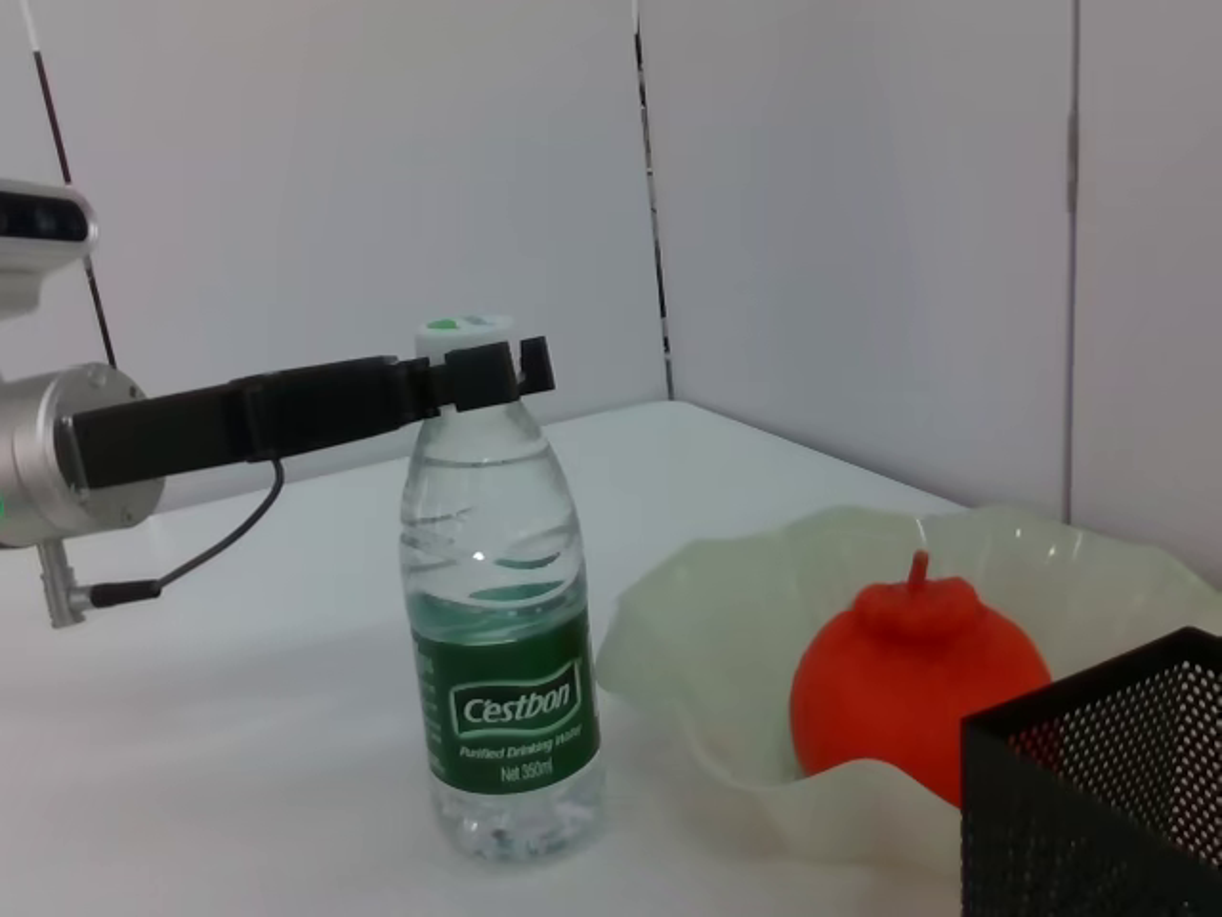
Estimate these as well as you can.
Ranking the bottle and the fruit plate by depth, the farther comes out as the fruit plate.
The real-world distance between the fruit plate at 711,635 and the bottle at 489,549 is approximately 14 cm.
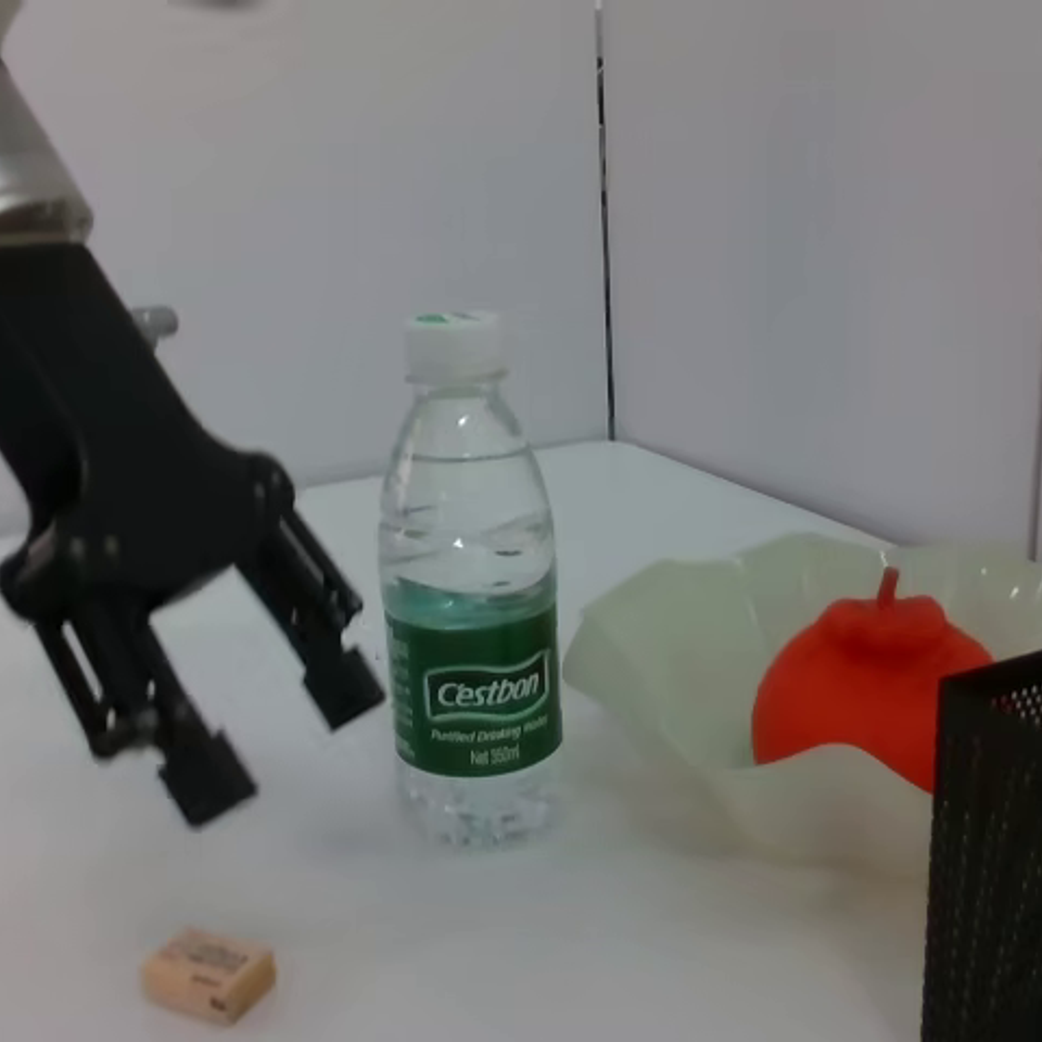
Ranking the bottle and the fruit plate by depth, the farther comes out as the fruit plate.
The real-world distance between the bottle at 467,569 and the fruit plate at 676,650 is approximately 14 cm.
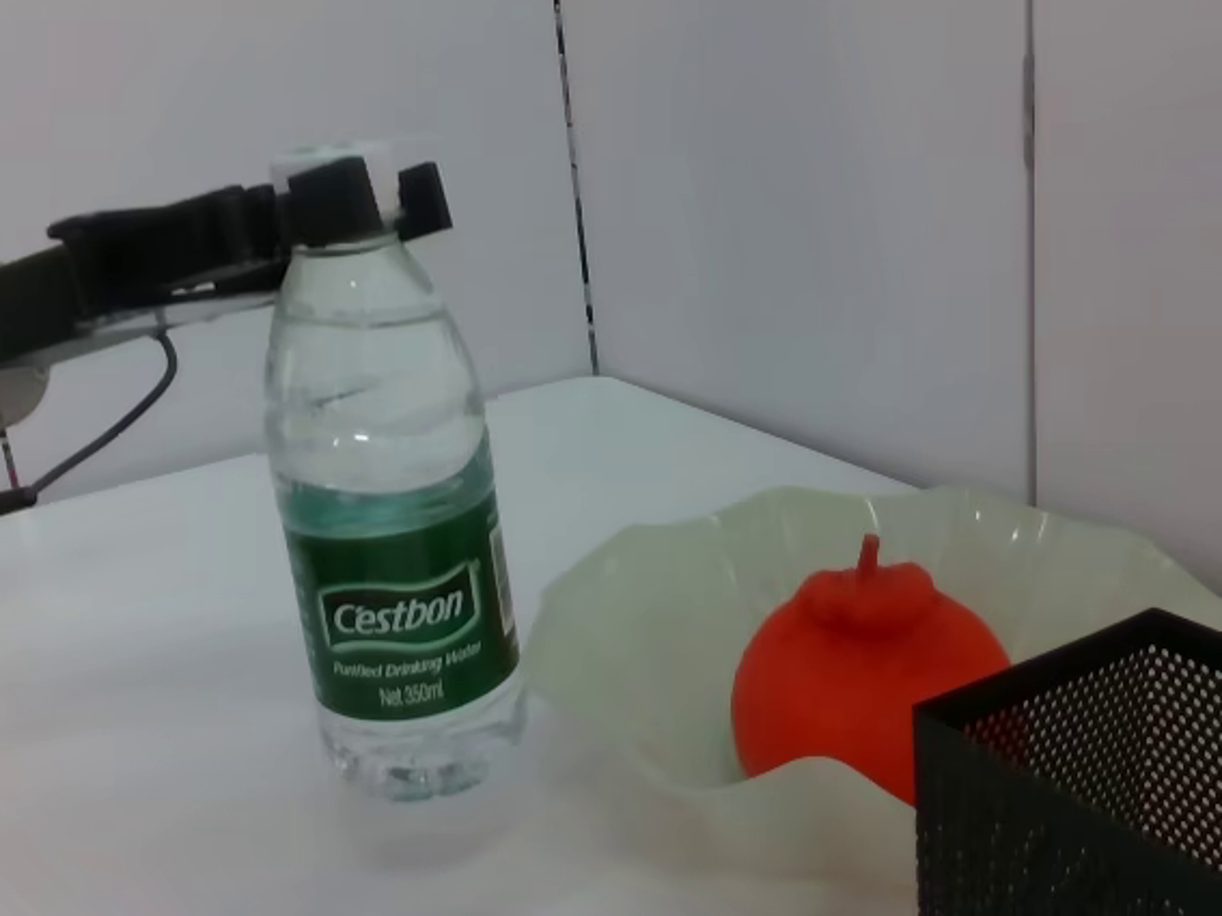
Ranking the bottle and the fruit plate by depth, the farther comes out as the fruit plate.
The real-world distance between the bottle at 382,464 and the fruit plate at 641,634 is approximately 15 cm.
